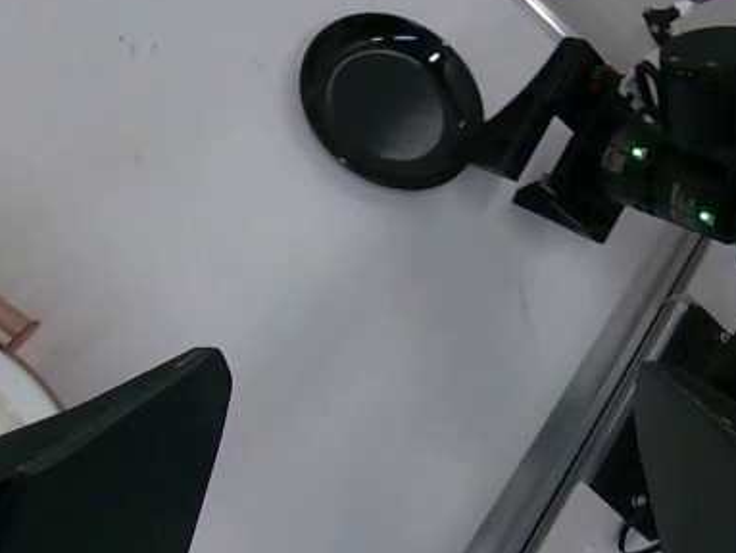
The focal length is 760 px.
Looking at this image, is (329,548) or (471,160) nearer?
(329,548)

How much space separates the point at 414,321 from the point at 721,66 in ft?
0.890

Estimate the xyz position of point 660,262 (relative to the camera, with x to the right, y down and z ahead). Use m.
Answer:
(0.257, -0.013, 0.640)

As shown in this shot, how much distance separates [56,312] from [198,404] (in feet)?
1.207

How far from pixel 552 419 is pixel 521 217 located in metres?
0.163

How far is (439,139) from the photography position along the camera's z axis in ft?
1.942

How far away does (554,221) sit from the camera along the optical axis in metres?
0.572

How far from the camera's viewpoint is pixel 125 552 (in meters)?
0.112

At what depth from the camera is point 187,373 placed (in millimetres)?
136

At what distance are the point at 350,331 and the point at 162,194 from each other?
0.505ft

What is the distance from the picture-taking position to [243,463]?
0.482 metres

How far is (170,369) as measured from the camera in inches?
5.29

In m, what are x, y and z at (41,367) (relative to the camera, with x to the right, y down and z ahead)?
(-0.189, 0.053, 0.464)

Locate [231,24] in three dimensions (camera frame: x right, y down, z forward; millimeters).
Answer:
(-99, -186, 572)

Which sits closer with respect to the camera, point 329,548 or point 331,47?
point 329,548

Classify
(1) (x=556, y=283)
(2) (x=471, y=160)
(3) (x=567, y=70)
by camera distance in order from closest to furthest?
(3) (x=567, y=70), (2) (x=471, y=160), (1) (x=556, y=283)

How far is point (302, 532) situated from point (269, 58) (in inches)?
13.31

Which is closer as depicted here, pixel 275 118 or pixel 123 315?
pixel 123 315

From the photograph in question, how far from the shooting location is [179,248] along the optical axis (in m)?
0.510

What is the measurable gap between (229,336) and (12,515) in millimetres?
421

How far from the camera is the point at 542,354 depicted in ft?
1.882

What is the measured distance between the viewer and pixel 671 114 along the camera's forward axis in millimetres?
398

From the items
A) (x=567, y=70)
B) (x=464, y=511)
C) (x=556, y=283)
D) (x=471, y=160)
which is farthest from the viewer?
(x=556, y=283)
